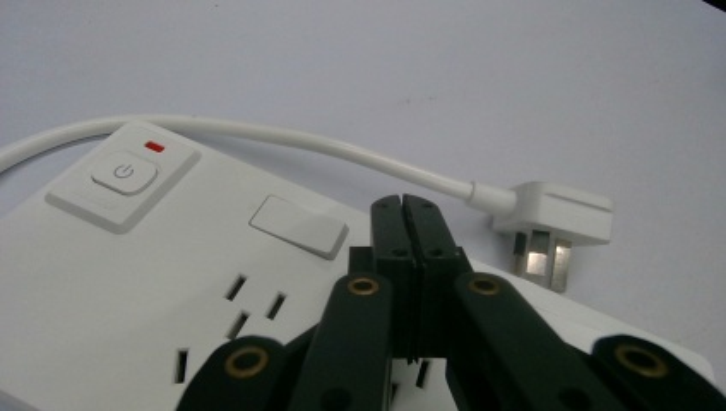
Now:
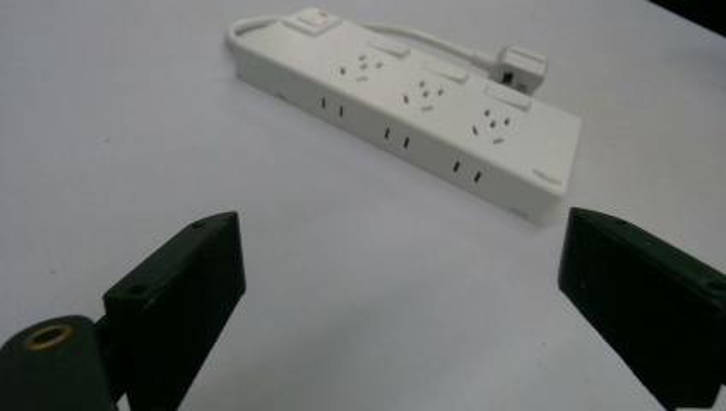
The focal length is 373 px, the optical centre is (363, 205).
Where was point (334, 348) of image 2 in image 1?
out of view
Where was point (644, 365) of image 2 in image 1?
on the gripper
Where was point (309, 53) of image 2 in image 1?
[97, 312]
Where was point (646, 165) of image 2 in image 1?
out of view
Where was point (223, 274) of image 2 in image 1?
on the gripper
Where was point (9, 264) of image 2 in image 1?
out of view
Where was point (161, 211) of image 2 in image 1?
out of view
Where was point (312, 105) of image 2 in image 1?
out of view
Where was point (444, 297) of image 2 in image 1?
out of view
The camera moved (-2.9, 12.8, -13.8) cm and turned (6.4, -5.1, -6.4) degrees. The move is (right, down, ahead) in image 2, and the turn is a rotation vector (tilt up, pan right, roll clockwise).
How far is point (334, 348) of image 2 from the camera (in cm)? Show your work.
Match in image 1: out of view, so can't triangulate
Estimated depth ~ 14.0 cm
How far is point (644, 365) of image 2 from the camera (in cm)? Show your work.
Match in image 1: it moves with the camera, so can't triangulate
Estimated depth ~ 7.2 cm
